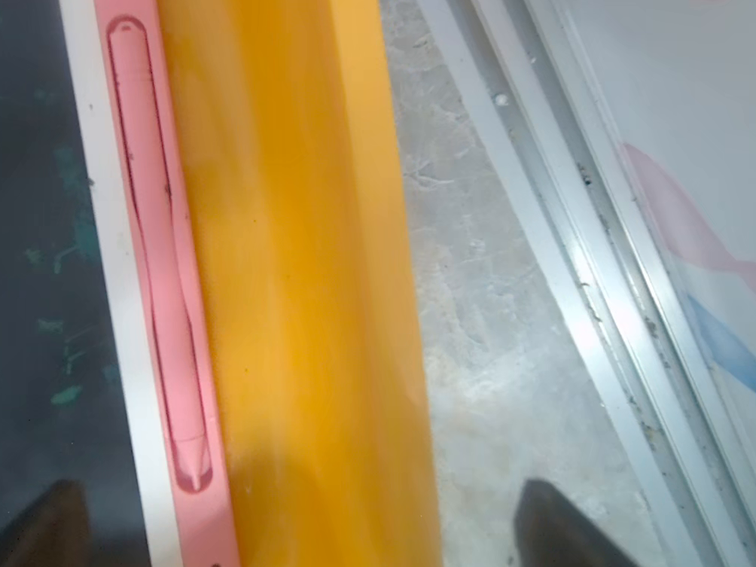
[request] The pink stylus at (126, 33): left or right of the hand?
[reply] left
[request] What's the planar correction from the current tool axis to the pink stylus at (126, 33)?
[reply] 0.052 metres to the left, then 0.069 metres up
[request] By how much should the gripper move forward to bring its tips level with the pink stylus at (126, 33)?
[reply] 0.081 metres
